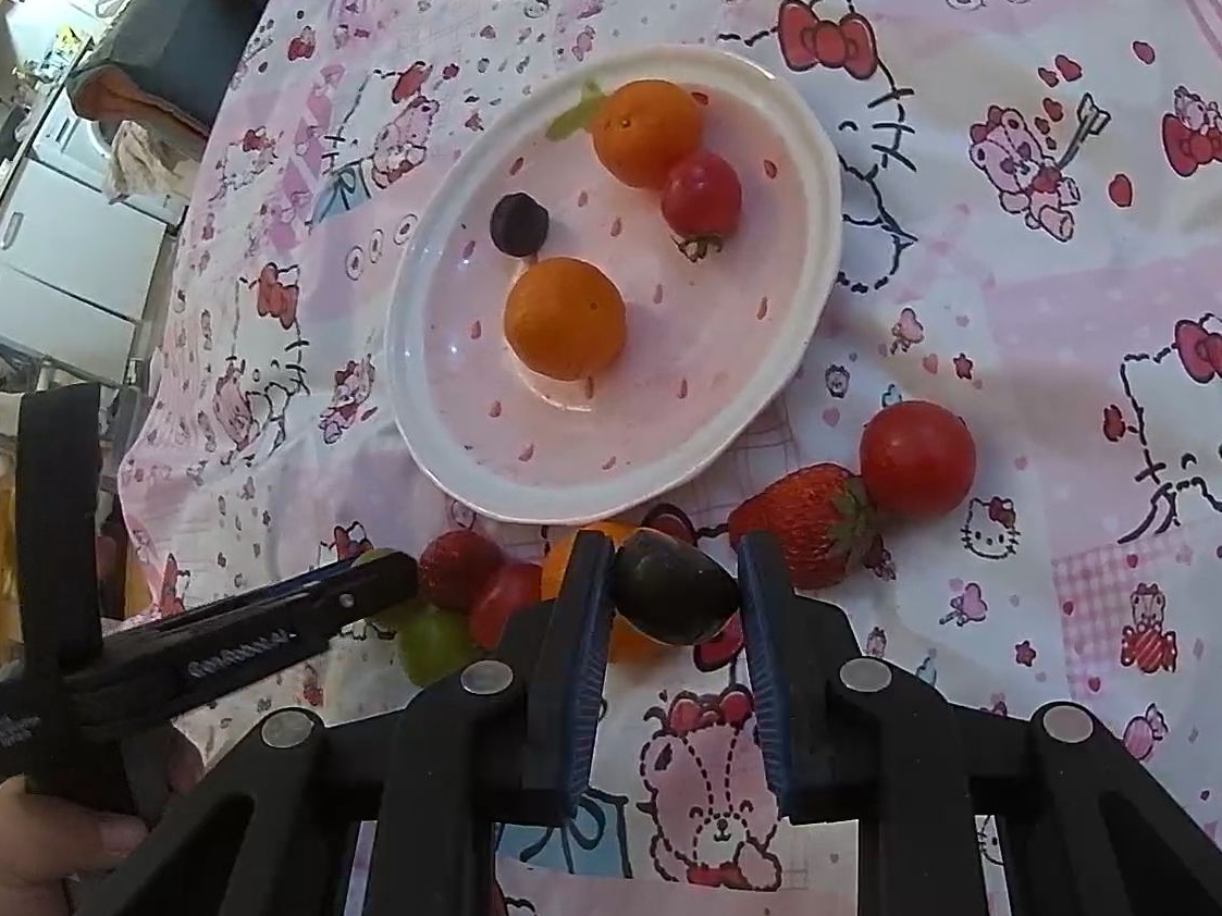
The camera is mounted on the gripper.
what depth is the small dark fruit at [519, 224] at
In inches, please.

10.8 inches

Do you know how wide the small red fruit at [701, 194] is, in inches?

1.2 inches

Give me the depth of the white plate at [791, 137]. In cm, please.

22.3 centimeters

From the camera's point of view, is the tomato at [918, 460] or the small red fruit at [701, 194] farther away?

the small red fruit

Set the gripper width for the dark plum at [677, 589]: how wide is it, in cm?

2.3 centimeters

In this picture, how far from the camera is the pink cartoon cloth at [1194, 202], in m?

0.154 meters

